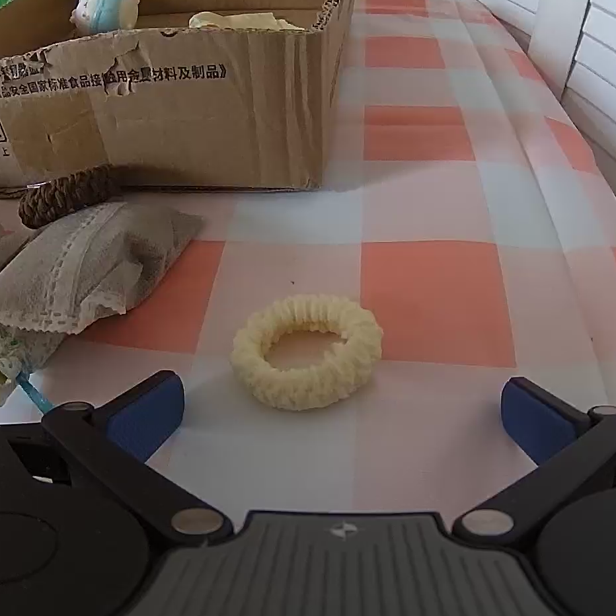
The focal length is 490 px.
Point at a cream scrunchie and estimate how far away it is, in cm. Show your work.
Position in the image: (325, 383)
Edges: (232, 352), (381, 352)
Size in the image = 381 - 232 = 149 px
Actual size ≈ 4.5 cm
Depth = focal length * actual size / size in the image = 490 * 4.5 / 149 = 14.8 cm
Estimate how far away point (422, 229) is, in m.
0.201
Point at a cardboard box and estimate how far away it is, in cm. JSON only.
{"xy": [13, 102], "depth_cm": 17.6}
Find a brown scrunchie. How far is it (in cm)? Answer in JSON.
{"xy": [75, 192], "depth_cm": 17.6}
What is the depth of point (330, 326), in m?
0.158
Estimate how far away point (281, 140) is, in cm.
19.4
